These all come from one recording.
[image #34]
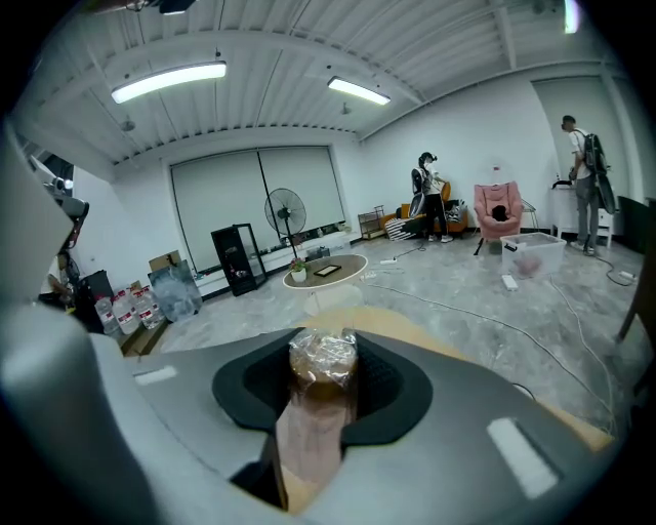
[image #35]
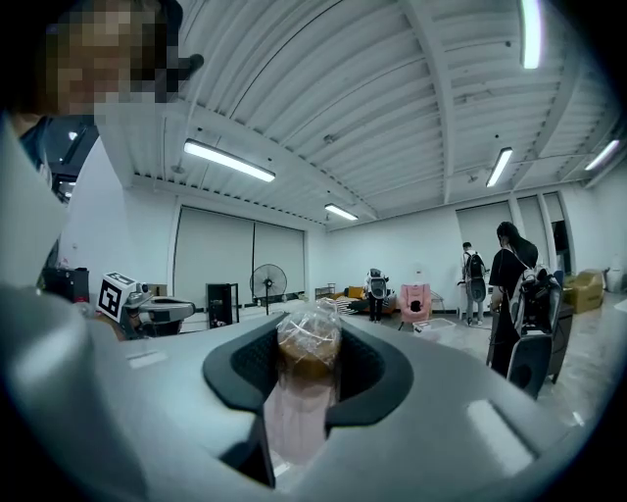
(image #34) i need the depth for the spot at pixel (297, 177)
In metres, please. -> The depth is 3.25 m.
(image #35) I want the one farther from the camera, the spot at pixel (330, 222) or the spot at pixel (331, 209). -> The spot at pixel (330, 222) sits farther back.
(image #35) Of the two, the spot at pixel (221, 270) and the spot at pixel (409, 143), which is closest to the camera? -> Looks like the spot at pixel (409, 143).
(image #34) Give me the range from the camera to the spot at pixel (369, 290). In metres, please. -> About 1.53 m from the camera.
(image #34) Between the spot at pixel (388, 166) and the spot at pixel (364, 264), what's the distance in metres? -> Close to 3.59 m.
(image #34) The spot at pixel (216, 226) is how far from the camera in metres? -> It's roughly 2.57 m from the lens.
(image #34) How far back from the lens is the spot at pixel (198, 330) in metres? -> The depth is 1.42 m.
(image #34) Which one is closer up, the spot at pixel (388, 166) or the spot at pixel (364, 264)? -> The spot at pixel (364, 264) is the nearer one.
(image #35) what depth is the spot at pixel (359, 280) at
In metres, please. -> The camera is 4.60 m from the spot at pixel (359, 280).
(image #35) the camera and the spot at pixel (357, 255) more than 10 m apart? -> no
